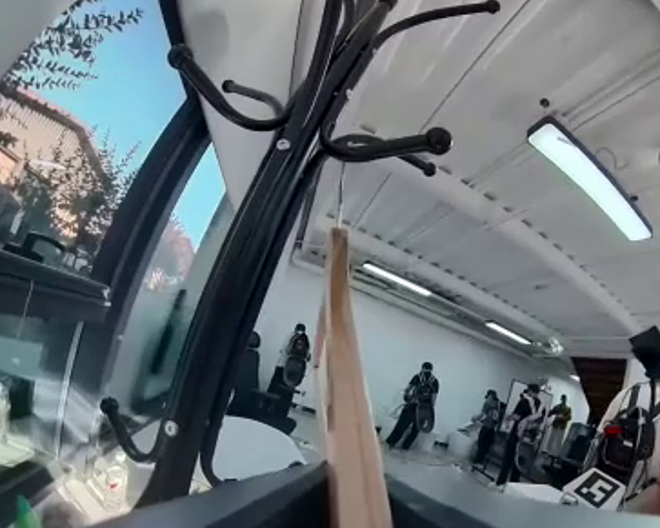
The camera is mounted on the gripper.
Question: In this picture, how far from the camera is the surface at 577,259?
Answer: 2.16 m

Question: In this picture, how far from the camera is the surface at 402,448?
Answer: 3.65 m

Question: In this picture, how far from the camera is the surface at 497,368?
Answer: 4.15 m

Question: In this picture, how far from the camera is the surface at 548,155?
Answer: 1.23 m

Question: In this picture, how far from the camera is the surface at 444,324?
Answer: 4.31 m

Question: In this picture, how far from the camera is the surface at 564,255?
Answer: 2.20 m

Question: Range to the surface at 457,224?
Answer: 2.61 m

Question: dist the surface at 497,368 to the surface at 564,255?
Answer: 2.86 m

